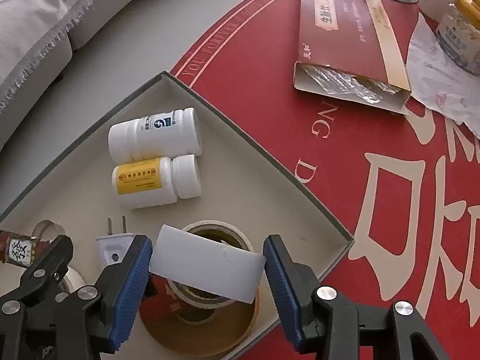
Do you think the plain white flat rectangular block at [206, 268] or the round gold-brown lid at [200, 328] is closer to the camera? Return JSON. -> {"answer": "plain white flat rectangular block"}
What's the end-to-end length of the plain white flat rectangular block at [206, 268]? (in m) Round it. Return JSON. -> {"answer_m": 0.05}
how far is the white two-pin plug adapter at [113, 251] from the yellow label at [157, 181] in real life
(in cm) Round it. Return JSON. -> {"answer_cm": 6}
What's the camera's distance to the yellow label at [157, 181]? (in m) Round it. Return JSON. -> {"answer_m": 0.18}
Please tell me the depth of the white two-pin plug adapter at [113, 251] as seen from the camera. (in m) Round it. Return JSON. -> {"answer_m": 0.18}
